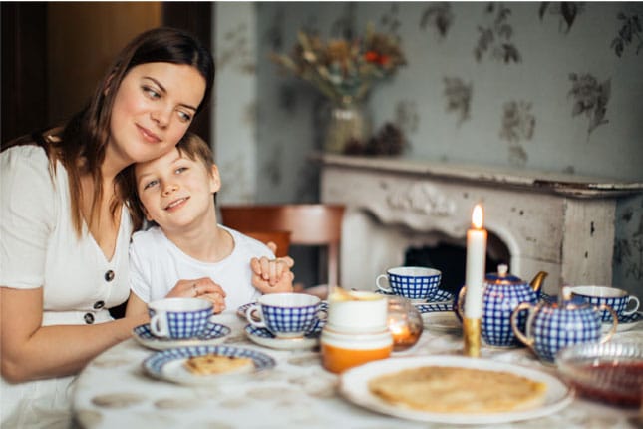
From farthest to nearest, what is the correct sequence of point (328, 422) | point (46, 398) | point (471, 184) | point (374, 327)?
point (471, 184) > point (46, 398) > point (374, 327) > point (328, 422)

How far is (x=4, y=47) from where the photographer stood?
3.67m

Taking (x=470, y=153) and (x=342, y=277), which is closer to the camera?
(x=470, y=153)

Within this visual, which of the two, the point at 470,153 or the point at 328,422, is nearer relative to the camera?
the point at 328,422

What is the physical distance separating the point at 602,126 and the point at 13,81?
2.68m

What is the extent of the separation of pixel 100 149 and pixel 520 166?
158 cm

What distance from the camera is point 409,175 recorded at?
2.97m

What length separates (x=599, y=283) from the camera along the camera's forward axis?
234 cm

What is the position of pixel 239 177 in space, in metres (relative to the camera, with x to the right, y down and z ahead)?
(-0.45, -0.21, 4.32)

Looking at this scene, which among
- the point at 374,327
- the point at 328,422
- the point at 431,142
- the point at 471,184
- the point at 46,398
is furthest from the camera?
the point at 431,142

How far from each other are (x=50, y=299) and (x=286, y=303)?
0.56 metres

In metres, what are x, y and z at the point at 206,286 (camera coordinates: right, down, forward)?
(-0.23, 0.14, 1.56)

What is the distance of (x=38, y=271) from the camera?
4.94 ft

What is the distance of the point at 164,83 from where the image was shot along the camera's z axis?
1.67 m

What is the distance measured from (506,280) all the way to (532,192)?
1141 mm

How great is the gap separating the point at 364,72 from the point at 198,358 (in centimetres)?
219

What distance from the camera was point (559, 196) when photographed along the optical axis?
7.56 ft

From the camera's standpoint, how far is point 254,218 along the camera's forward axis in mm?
2957

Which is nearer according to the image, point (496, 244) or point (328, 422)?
point (328, 422)

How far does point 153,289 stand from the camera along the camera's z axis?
5.83ft

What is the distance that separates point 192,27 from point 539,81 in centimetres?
201

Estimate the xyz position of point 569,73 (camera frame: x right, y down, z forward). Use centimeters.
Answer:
(80, -46, 255)

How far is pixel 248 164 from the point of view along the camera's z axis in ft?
14.2
